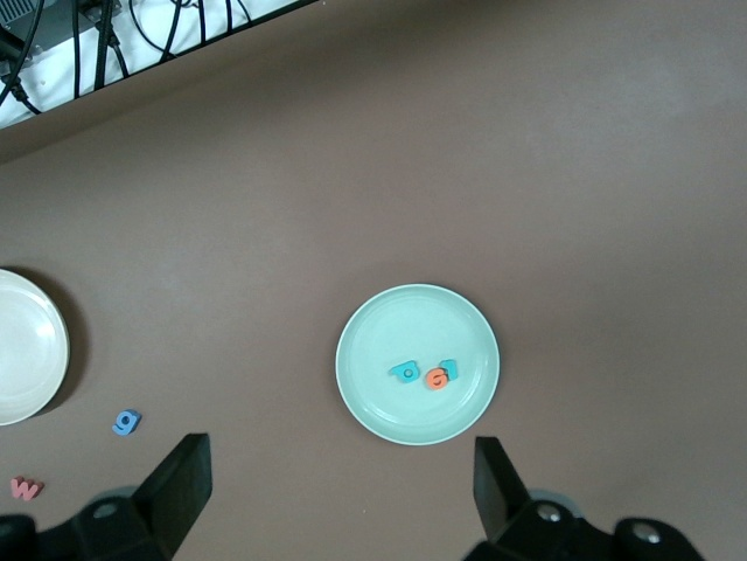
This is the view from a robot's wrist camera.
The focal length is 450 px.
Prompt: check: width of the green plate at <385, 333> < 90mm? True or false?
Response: False.

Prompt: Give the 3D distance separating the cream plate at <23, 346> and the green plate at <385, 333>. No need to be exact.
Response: 465mm.

